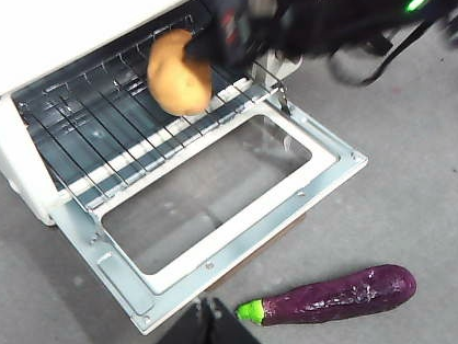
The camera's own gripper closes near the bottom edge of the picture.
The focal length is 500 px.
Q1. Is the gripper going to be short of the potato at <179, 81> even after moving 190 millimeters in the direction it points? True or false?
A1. true

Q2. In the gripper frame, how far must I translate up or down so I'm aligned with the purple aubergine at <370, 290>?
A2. down by 14.9 centimeters

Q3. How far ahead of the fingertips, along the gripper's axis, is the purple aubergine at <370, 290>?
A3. about 28.8 centimeters

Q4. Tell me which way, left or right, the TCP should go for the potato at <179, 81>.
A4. left

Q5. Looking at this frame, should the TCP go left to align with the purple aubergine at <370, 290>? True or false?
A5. false

